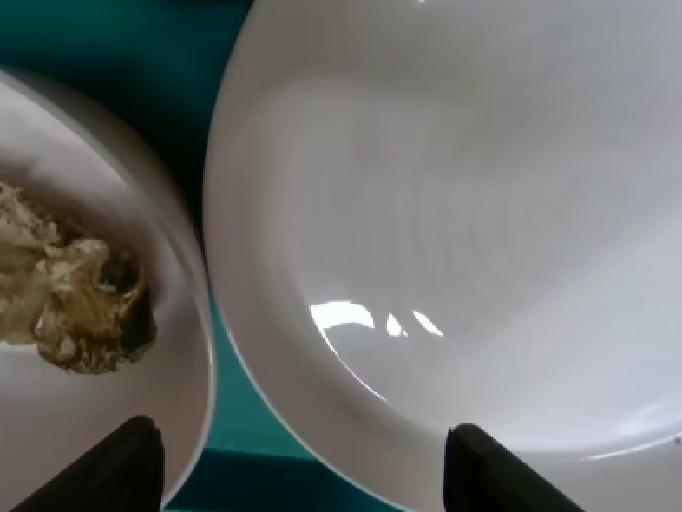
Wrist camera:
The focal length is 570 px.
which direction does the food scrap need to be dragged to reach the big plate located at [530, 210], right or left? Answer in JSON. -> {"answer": "right"}
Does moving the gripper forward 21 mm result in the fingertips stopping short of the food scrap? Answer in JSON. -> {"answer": true}
